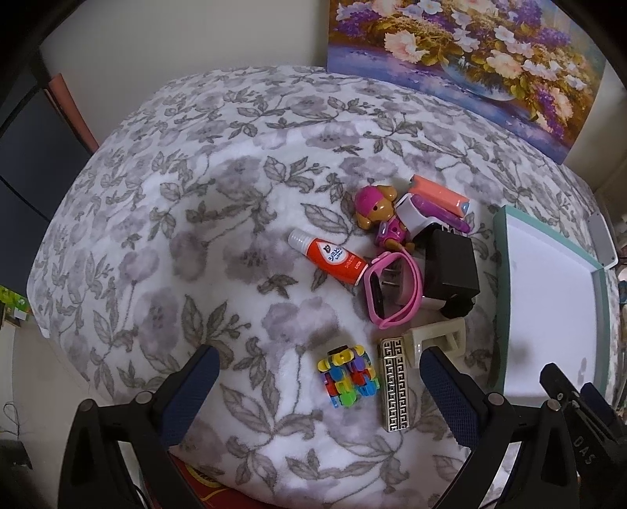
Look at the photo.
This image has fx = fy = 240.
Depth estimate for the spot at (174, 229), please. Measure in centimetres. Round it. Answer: Roughly 24 centimetres.
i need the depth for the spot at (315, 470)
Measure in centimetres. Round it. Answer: Looks like 16 centimetres.
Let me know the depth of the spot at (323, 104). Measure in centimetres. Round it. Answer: Roughly 32 centimetres from the viewpoint.
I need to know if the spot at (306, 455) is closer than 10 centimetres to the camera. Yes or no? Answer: No.
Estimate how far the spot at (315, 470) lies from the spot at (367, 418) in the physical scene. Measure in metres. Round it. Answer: About 0.07 metres, straight-line.
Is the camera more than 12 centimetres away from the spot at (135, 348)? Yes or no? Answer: Yes.
